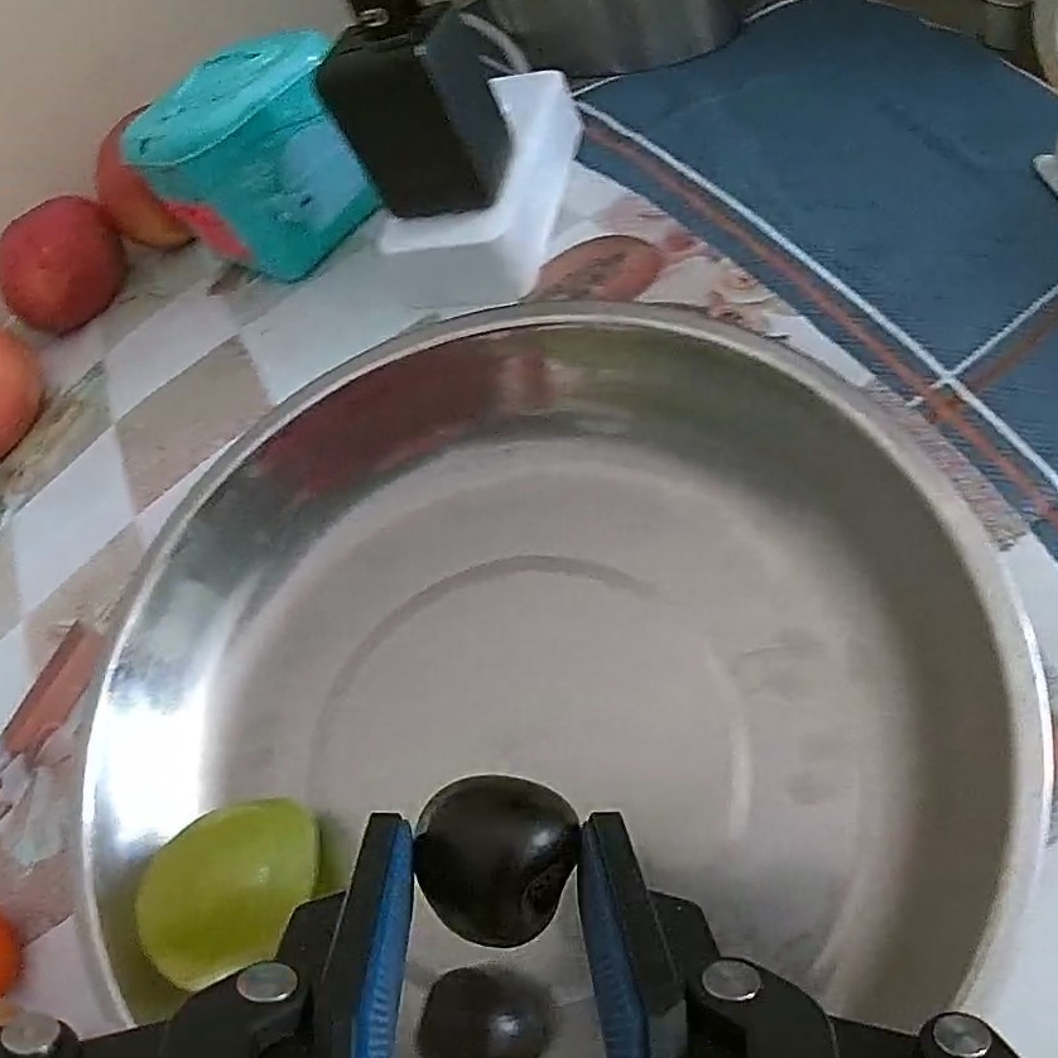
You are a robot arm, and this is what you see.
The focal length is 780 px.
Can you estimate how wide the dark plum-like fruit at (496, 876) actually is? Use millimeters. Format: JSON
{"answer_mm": 26}

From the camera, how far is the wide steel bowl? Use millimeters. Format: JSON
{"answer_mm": 141}

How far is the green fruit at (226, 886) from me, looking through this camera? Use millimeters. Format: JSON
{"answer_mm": 165}

